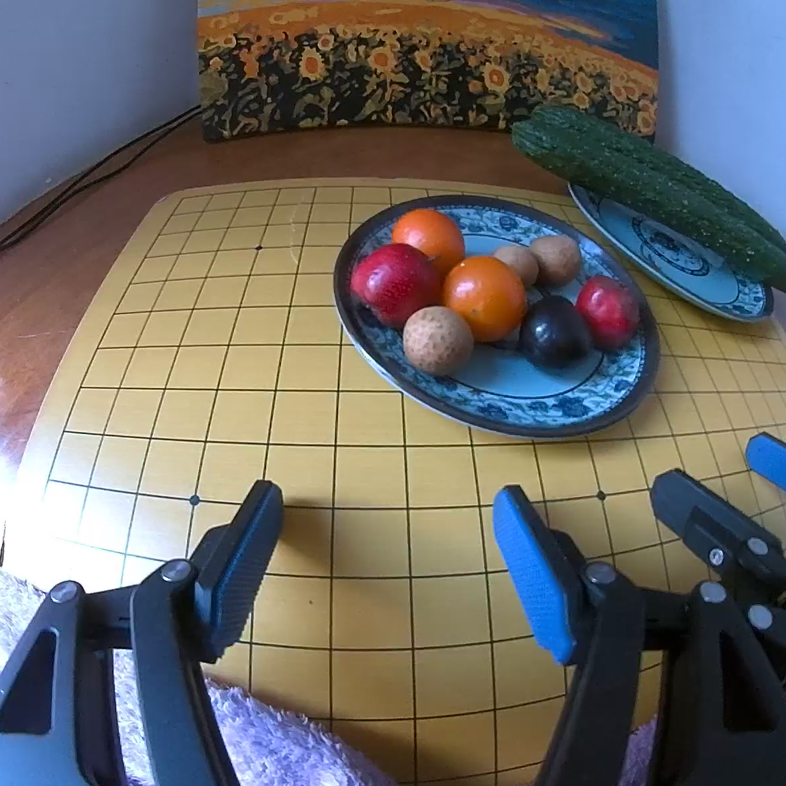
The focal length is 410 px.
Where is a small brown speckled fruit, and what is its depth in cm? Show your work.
Position in the image: (437, 340)
Edges: (404, 325), (470, 355)
Span in the image = √((470 − 404)² + (355 − 325)²) = 72 px
Actual span ≈ 2.4 cm
Distance = focal length × actual span / span in the image = 410 × 2.4 / 72 = 13.7 cm
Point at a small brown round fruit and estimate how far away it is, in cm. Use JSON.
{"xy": [519, 259], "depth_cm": 16.3}
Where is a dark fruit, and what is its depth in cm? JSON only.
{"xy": [556, 337], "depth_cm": 13.8}
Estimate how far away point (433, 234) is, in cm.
15.8
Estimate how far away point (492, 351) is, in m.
0.158
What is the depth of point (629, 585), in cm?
6.5
